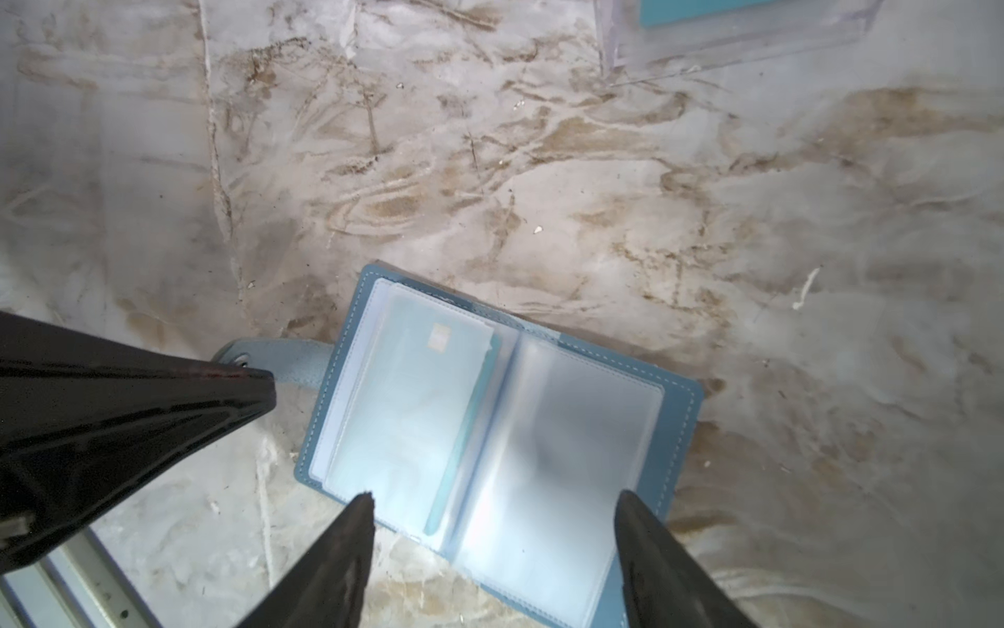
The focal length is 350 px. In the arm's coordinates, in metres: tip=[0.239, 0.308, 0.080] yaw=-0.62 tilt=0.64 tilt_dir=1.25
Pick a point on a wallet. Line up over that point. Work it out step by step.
Wallet: pixel (493, 424)
Where the gripper would land: (517, 459)
Offset right in the picture: about -0.011 m
Offset up in the picture: about 0.013 m
Picture right, in the arm's axes = (cos(yaw), sin(yaw)) = (cos(-0.62), sin(-0.62)) = (0.814, -0.581)
Picture up, in the arm's axes = (-sin(yaw), cos(yaw)) = (0.581, 0.814)
Move = offset right * picture right + offset up * picture up = -0.011 * (0.814, -0.581) + 0.013 * (0.581, 0.814) = (-0.001, 0.017) m
Goal = tip + move = (0.239, 0.308) + (-0.001, 0.017) = (0.238, 0.325) m
Length of the move = sqrt((-0.001)^2 + 0.017^2) = 0.017 m
Lined up before moving (within 0.02 m)? 0.017 < 0.02, so yes
